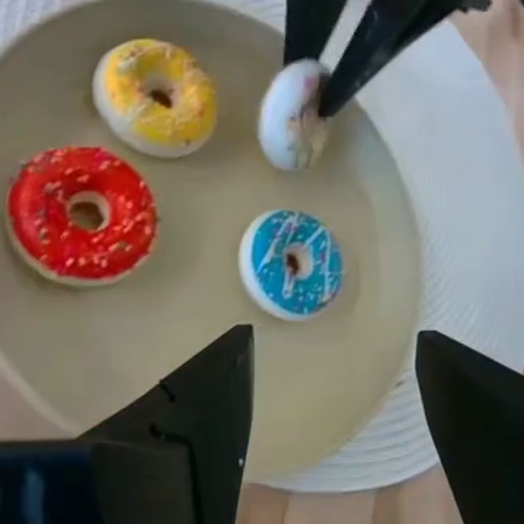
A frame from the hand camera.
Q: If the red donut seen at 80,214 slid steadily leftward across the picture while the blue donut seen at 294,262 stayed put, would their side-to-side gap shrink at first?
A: no
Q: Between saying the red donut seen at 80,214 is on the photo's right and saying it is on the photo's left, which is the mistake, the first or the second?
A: the first
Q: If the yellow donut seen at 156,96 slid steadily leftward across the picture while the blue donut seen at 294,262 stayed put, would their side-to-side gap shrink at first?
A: no
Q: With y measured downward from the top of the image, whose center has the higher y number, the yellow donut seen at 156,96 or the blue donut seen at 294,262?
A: the blue donut
